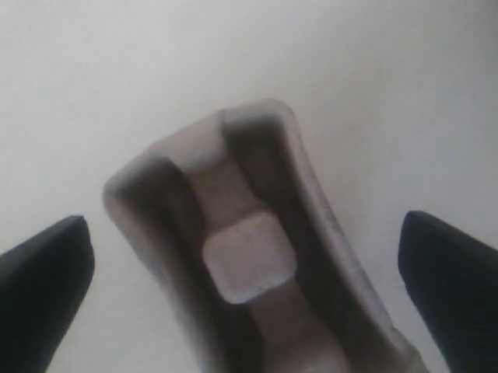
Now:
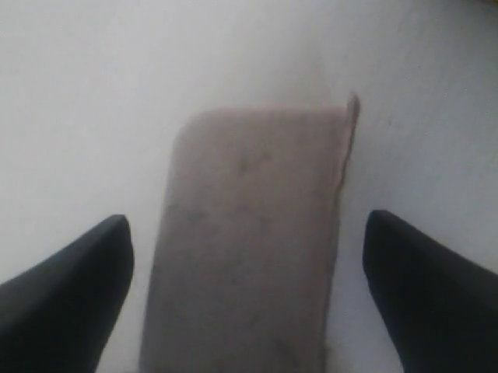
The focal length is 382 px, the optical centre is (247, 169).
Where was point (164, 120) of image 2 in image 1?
[217, 17]
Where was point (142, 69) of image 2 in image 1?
out of view
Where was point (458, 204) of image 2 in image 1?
[447, 183]
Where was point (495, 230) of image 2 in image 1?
[470, 215]
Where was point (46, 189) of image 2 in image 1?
[87, 40]
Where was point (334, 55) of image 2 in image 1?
[390, 16]
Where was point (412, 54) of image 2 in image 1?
[458, 41]
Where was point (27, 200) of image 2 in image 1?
[66, 43]
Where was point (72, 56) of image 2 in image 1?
out of view
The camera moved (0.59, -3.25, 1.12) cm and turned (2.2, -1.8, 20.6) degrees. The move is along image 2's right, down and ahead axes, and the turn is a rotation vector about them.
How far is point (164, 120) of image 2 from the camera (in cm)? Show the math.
In image 1: (217, 17)
Lens distortion: small
With the camera's turn undone = (217, 17) rotated by (-2.2, 1.8, -20.6) degrees = (181, 52)
Parallax in y = 52 - 120 = -68 px
Pixels from centre = 52 - 169 = -117 px
Depth = (focal length · move down - pixels from centre · move ahead) / parallax = (382 · (-3.25) - (-117) · 1.12) / (-68) = (-1241.5 - (-131.04)) / (-68) = -1110.46 / (-68) = 16.3 cm
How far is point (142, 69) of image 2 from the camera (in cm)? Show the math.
In image 1: out of view, so can't triangulate
Depth by eye ≈ 17.1 cm
